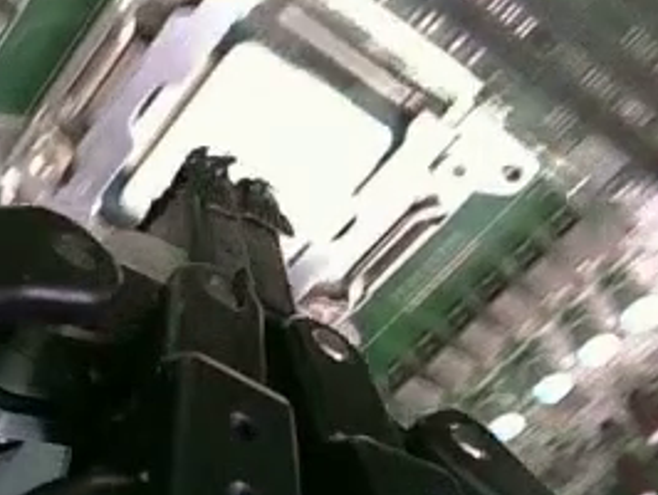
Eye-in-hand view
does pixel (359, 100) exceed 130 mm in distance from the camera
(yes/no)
Yes.
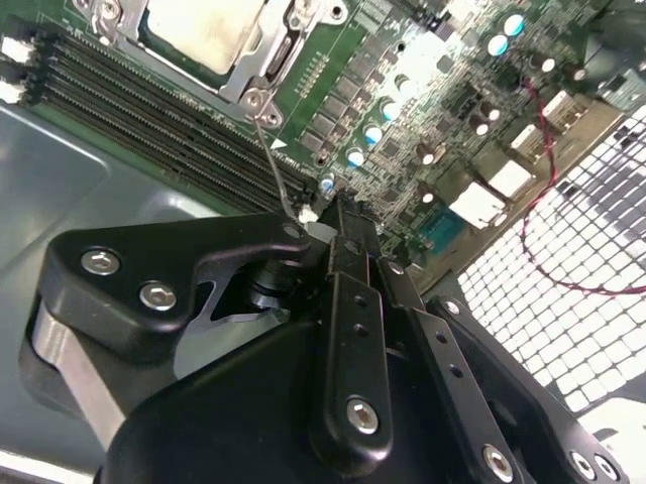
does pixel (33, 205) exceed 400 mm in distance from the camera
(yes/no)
No.
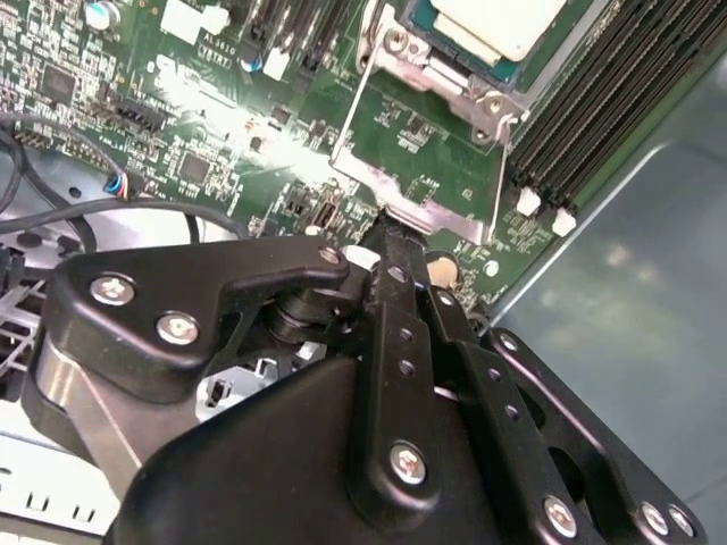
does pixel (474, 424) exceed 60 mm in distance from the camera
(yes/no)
Yes.
